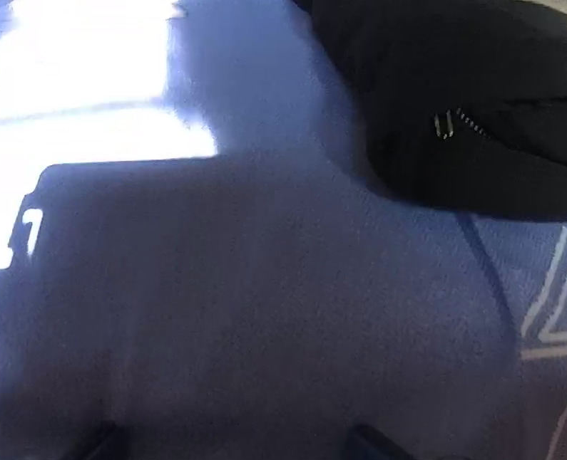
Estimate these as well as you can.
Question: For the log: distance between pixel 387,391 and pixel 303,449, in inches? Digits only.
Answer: 1.1

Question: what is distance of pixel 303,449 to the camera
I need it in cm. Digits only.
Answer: 12.5

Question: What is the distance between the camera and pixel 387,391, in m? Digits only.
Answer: 0.137

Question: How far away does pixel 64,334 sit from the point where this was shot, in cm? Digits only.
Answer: 14.2

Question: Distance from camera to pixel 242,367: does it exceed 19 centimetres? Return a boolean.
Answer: false

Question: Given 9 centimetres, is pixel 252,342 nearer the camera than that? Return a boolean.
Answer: false

